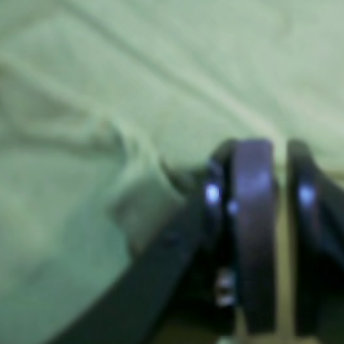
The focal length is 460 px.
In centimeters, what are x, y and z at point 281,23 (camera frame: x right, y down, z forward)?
(3.3, -4.5, 13.8)

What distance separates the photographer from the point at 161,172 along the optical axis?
0.457ft

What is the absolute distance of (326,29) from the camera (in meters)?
0.14

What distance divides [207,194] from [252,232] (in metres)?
0.01

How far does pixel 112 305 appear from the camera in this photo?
0.07 m

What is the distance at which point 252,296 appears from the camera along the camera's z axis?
0.301 feet

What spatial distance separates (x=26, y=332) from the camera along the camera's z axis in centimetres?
14.4

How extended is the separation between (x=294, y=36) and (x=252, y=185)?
6.7 centimetres

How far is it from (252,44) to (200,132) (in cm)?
3.1

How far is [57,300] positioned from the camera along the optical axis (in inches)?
5.63

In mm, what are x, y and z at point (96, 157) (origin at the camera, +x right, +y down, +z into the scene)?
(-21, -4, 143)

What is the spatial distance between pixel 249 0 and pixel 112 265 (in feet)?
0.29

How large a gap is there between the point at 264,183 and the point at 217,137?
0.05 m

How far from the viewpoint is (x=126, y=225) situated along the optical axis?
5.54 inches

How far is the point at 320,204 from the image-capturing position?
90mm

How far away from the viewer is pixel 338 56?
0.14 m

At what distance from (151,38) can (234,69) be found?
0.03 metres

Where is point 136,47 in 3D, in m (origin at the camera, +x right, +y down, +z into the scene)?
(-0.009, -0.036, 0.143)
